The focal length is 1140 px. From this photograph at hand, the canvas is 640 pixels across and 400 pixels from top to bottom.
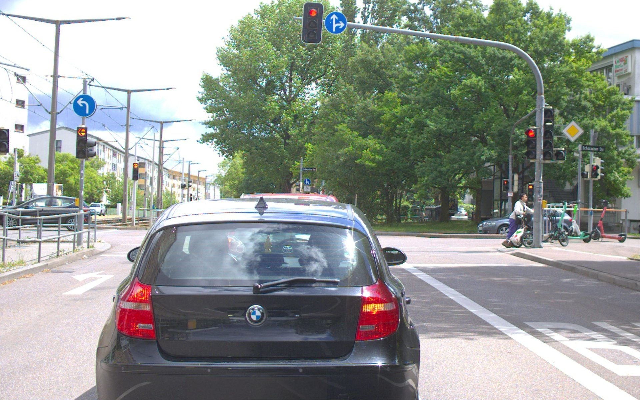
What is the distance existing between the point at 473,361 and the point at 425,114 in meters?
55.4

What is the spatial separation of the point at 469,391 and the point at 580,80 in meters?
50.4

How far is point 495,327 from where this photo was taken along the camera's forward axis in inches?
503

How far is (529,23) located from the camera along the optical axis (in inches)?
2277

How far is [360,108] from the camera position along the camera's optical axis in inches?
2841

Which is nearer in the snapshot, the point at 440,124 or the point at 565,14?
the point at 440,124

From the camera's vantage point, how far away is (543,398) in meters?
8.41

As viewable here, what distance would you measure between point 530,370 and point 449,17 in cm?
6178

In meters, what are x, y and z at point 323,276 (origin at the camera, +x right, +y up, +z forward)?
(0.03, -0.42, 6.00)

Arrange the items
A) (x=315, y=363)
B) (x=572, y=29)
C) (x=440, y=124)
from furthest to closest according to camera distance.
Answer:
(x=572, y=29), (x=440, y=124), (x=315, y=363)

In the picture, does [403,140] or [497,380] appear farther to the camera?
[403,140]

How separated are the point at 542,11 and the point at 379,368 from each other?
2226 inches

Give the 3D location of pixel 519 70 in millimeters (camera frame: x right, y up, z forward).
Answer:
(10095, 6246, 57087)

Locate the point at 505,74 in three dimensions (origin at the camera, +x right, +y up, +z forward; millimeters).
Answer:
(9799, 6294, 59541)

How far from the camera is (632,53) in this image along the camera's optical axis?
6459 centimetres

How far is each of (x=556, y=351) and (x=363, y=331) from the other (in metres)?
5.99

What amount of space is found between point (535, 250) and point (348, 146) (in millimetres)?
42320

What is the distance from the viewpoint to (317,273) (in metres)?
6.11

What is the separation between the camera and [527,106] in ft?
196

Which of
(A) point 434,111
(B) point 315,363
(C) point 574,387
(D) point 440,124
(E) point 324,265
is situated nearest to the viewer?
(B) point 315,363

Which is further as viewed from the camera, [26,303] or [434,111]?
[434,111]

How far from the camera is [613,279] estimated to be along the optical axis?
19.7 meters

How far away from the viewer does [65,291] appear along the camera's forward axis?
54.4ft
